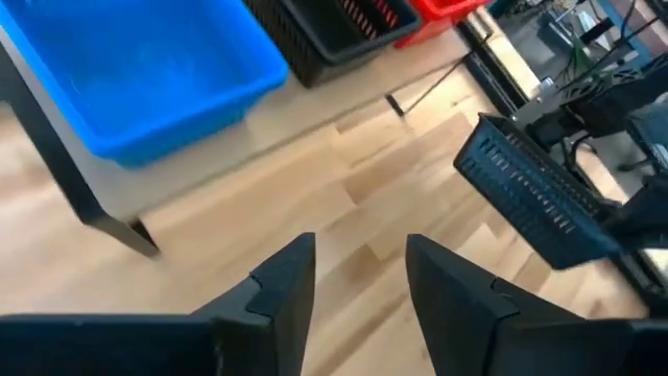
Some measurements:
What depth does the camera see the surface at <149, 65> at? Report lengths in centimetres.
22.8 centimetres
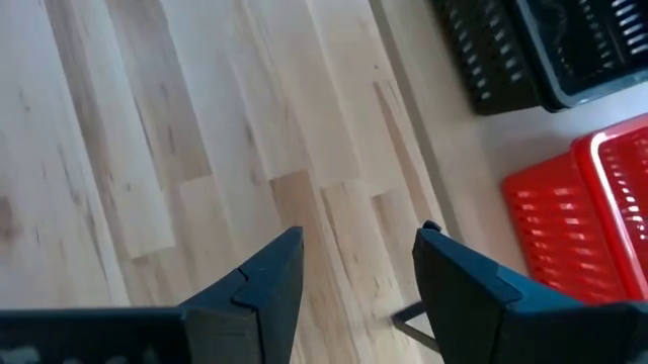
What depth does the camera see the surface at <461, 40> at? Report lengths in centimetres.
17.7 centimetres
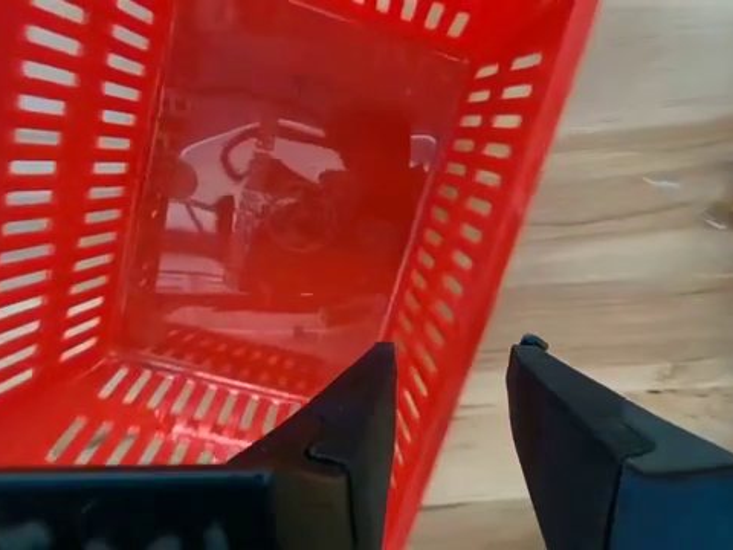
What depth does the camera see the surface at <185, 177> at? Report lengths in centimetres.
16.0 centimetres
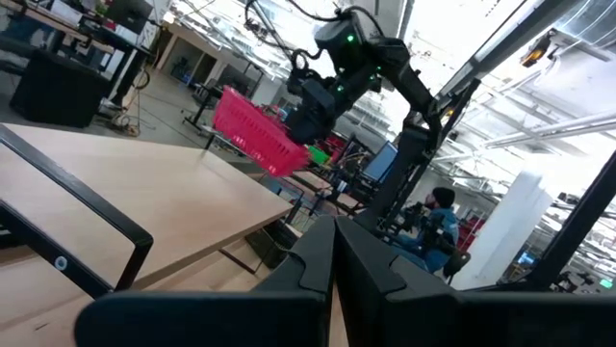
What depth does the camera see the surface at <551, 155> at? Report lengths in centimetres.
354.8 centimetres
